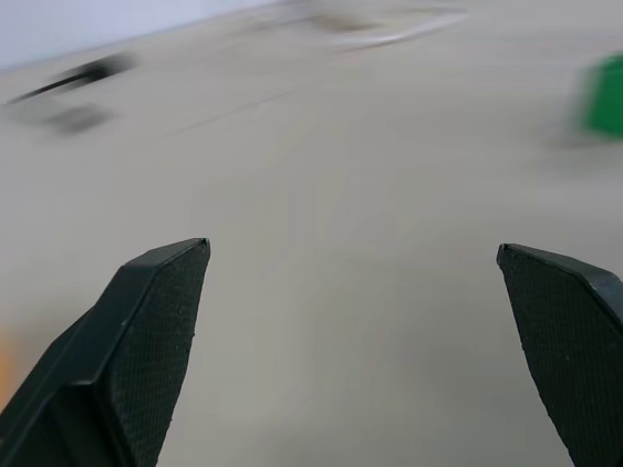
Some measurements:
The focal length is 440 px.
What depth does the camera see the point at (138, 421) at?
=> 66 mm
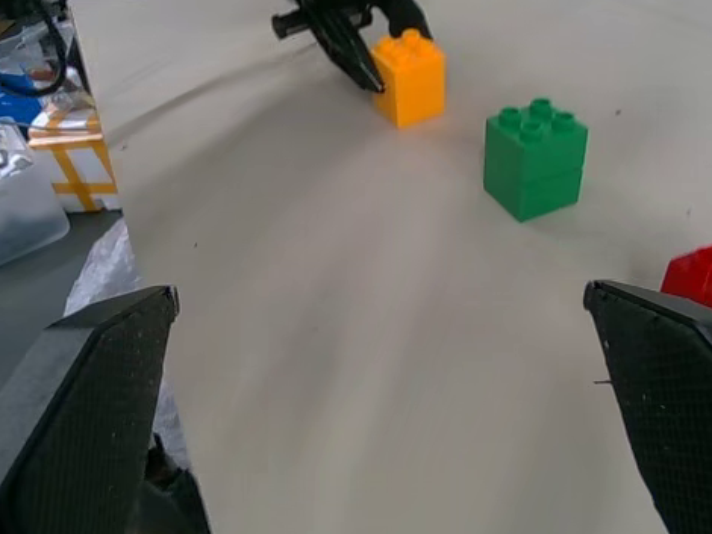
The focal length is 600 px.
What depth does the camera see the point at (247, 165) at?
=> 320 mm
